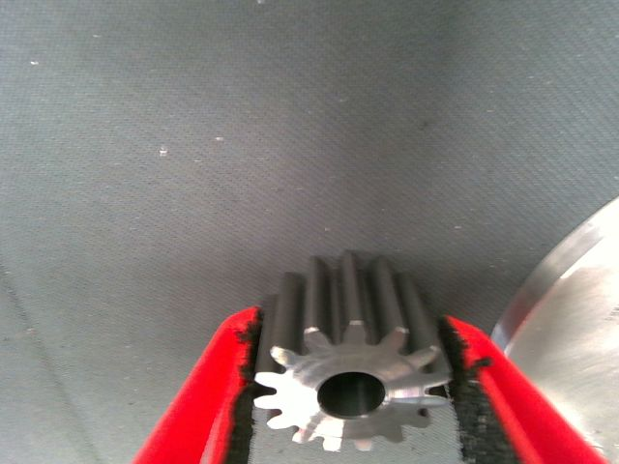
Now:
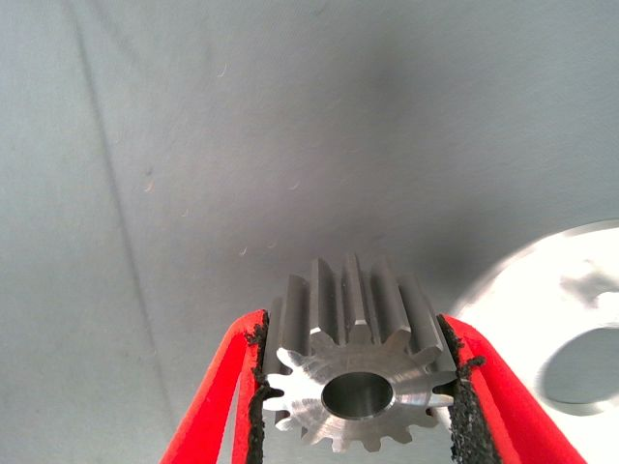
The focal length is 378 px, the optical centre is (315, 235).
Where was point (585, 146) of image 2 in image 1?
out of view
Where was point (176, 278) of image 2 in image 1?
[45, 203]
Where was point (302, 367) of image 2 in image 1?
moved
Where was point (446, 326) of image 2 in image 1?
on the gripper
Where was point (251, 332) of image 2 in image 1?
on the gripper
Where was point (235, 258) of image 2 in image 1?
[150, 165]
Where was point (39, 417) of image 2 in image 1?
out of view
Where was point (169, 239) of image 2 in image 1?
[16, 123]
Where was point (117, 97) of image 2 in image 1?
out of view
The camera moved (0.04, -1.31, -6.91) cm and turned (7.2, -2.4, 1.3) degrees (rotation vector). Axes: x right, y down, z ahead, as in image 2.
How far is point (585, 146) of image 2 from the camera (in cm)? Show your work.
In image 1: out of view, so can't triangulate
Estimated depth ≈ 13.0 cm
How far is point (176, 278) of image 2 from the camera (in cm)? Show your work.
In image 1: (45, 203)
Lens distortion: small
With the camera's turn undone = (45, 203) rotated by (-7.2, 2.4, -1.3) degrees = (69, 257)
Parallax in x = 69 − 176 = -107 px
Pixels from centre = 69 − 315 = -246 px
Depth = (focal length × move right − pixels from centre × move ahead) ÷ parallax = (378 × 0.04 − (-246) × (-6.91)) ÷ (-107) = (15.12 − 1699.86) ÷ (-107) = -1684.74 ÷ (-107) = 15.7 cm
